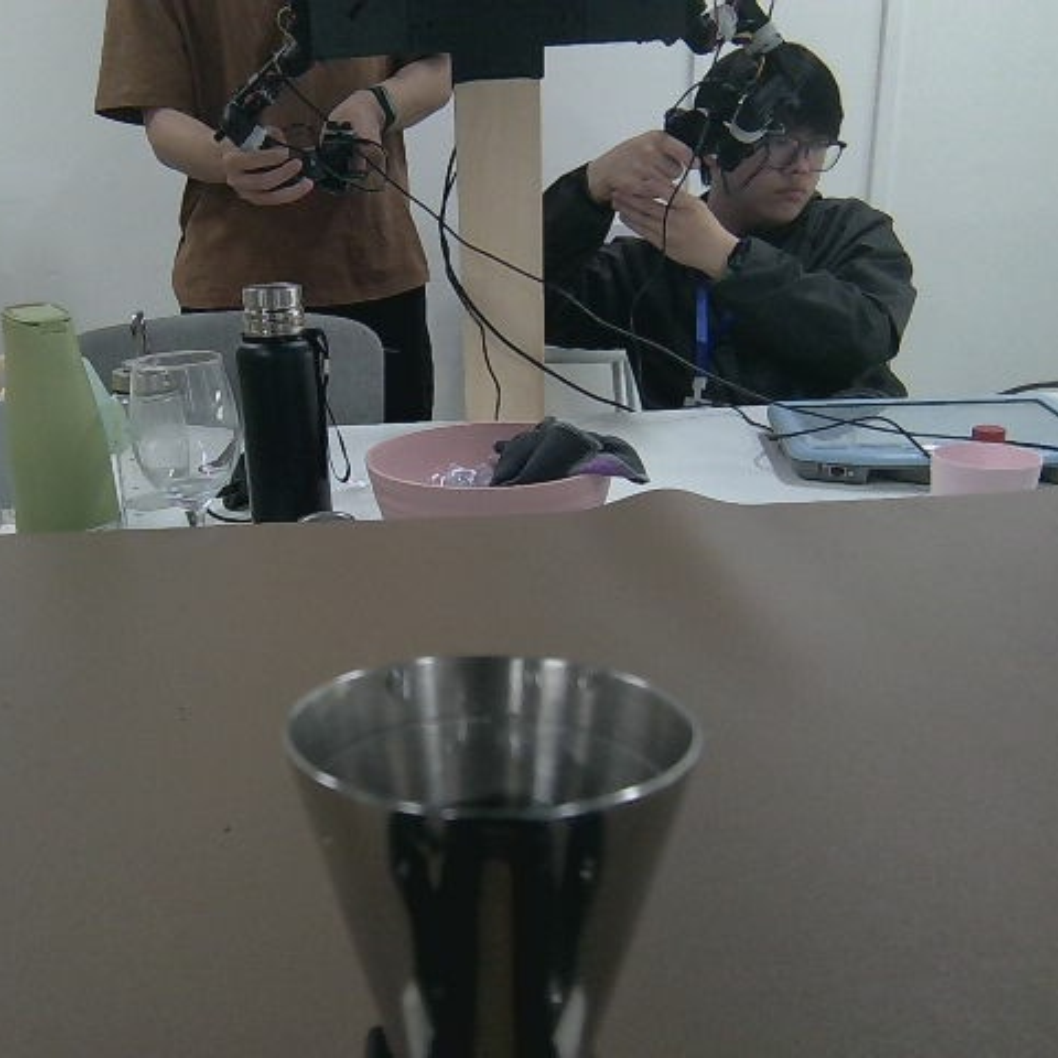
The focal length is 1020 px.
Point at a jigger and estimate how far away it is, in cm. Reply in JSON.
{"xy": [488, 794], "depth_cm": 14.0}
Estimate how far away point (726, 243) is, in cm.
131.4
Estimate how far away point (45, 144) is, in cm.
234.6
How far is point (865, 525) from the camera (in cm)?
58.7
